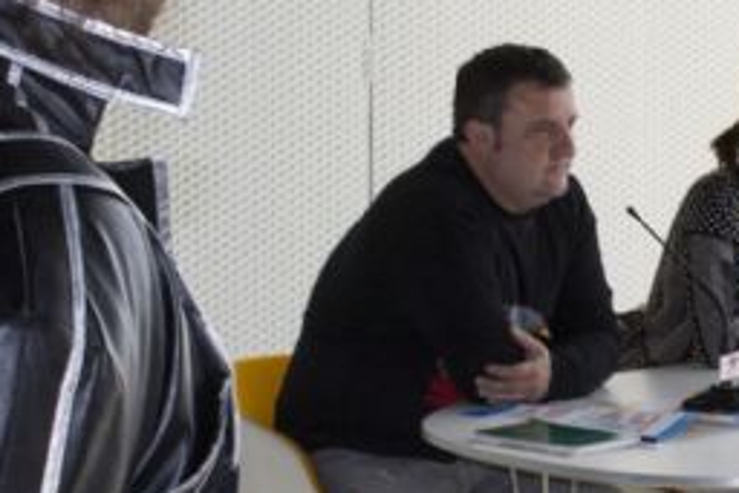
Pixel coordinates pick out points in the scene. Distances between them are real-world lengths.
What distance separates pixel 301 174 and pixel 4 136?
16.8ft

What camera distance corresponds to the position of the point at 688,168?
6345 mm

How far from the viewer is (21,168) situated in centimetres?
98

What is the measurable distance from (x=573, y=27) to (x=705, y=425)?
272 cm

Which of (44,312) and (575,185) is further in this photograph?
(575,185)

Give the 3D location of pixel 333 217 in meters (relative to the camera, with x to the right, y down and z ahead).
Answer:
(-0.10, -0.08, 6.16)

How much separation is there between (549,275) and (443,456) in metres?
0.40

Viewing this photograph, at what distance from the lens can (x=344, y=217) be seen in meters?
6.17

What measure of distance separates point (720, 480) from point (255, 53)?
3032 millimetres

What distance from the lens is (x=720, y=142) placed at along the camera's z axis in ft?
14.6

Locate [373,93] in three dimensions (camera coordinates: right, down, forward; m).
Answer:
(0.01, -0.43, 6.13)

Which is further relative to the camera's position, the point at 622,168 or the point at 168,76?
the point at 622,168

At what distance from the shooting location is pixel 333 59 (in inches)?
240

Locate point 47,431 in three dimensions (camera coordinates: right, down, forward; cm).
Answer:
(-14, 8, 94)

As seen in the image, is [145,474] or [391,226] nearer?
[145,474]

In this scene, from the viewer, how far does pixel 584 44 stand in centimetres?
624

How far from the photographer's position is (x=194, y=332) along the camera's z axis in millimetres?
1070

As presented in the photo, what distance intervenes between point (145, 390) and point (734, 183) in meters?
3.48

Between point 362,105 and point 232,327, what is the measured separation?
28.1 inches

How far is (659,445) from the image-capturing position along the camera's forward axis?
3512 millimetres

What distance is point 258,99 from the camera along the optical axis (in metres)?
6.06

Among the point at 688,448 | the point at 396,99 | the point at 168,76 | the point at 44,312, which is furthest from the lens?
the point at 396,99

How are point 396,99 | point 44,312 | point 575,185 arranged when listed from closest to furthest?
point 44,312 < point 575,185 < point 396,99
